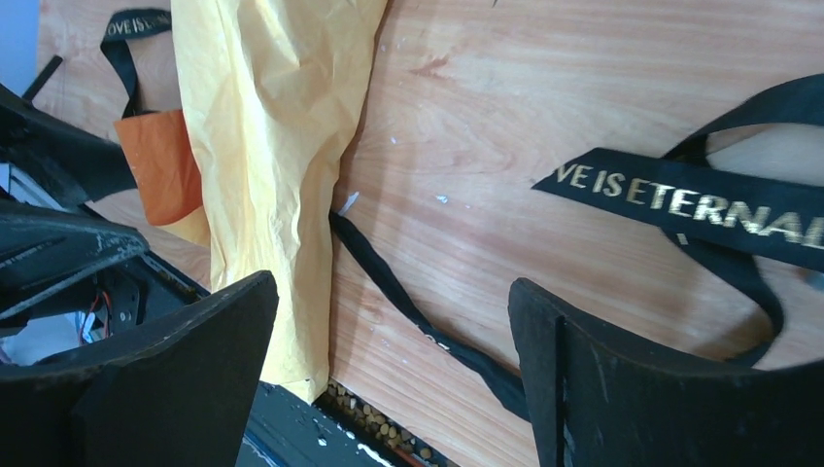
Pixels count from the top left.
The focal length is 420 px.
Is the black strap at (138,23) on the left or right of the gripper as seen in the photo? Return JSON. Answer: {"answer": "left"}
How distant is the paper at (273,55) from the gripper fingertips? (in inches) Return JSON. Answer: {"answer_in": 5.1}
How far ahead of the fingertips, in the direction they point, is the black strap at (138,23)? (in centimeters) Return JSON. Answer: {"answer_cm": 30.7}
